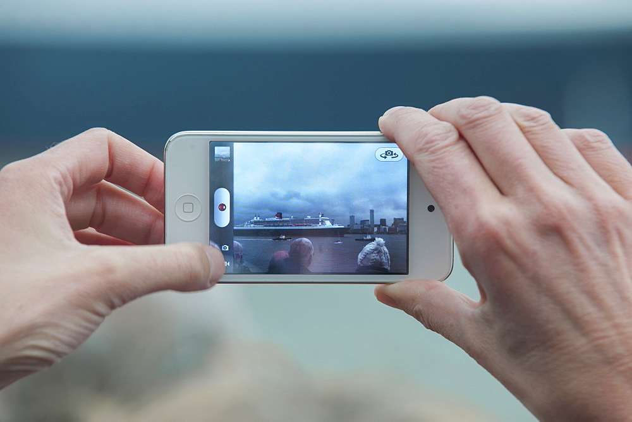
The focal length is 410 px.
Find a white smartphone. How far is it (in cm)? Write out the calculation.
Location: (303, 207)
Endpoints: (167, 179), (450, 235)
Span in the image = √((450 − 167)² + (235 − 179)²) = 288 px
True span ≈ 12.5 cm
Depth = focal length × true span / span in the image = 410 × 12.5 / 288 = 17.8 cm
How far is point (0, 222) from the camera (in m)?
0.134
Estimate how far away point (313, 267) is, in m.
0.181
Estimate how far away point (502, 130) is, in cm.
13.3
